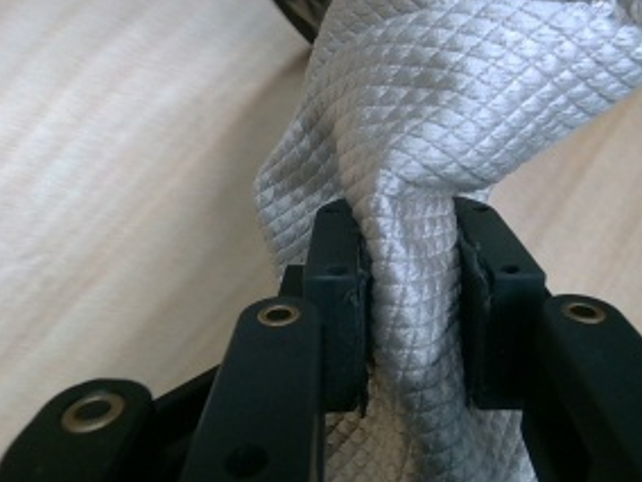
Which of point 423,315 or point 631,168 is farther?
point 631,168

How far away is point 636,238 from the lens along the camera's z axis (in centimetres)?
16.1

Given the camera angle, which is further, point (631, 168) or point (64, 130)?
point (631, 168)

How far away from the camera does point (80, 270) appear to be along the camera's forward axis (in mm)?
126

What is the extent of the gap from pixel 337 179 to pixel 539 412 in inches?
2.35

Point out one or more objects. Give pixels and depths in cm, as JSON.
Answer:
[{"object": "white quilted cloth", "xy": [455, 105], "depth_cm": 8.3}]

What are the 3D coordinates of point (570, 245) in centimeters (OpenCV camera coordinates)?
(8.3, 0.1, 15.5)

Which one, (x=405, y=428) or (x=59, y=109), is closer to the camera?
(x=405, y=428)

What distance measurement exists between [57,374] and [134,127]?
0.212 ft

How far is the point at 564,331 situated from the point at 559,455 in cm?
1.8

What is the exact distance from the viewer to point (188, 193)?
13.5cm

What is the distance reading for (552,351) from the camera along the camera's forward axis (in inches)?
2.63

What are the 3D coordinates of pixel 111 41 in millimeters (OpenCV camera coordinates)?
(-56, -54, 139)

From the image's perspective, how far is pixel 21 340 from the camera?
0.395 feet

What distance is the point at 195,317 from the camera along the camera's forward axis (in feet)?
0.42

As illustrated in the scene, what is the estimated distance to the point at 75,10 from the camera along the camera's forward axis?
5.47 inches

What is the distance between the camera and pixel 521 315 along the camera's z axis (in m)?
0.08

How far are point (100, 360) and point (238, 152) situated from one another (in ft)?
0.21
